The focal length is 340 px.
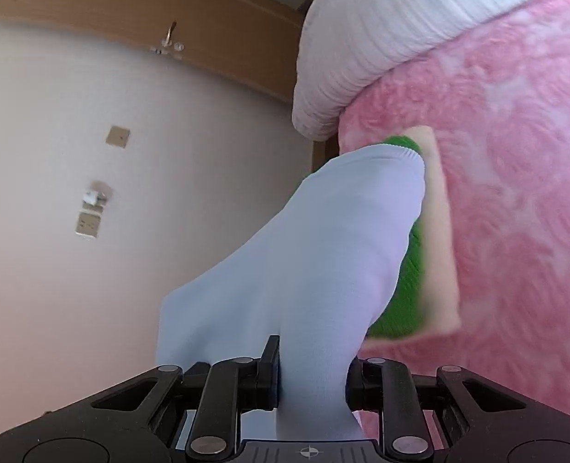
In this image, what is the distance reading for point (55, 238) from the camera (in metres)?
1.002

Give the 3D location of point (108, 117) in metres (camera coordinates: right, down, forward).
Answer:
(-0.705, -0.462, 1.190)

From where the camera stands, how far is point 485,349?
0.333m

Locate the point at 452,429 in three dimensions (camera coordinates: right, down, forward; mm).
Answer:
(38, 45, 62)

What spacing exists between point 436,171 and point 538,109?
0.589 feet

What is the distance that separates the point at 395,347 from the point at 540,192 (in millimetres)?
283

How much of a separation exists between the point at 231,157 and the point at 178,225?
410 mm

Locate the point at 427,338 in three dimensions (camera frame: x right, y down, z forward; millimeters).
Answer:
(171, 126, 373)

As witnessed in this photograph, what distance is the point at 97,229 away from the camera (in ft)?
3.615

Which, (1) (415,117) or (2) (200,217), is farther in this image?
(2) (200,217)

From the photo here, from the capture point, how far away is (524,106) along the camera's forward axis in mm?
357

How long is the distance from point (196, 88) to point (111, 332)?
110.2 centimetres

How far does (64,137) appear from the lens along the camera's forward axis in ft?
3.483

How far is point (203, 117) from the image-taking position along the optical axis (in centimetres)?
146.2

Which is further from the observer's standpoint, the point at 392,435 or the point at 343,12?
the point at 343,12

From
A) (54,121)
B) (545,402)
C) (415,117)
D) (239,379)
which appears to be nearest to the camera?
(239,379)

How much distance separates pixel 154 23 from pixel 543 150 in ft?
4.642

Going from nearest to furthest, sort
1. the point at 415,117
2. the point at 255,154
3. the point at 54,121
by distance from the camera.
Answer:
the point at 415,117, the point at 54,121, the point at 255,154

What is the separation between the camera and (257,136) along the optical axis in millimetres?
1605

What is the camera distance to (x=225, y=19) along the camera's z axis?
153.2 cm

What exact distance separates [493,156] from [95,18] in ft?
4.455

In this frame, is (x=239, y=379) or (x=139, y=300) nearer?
(x=239, y=379)

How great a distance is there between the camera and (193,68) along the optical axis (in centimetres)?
147.5
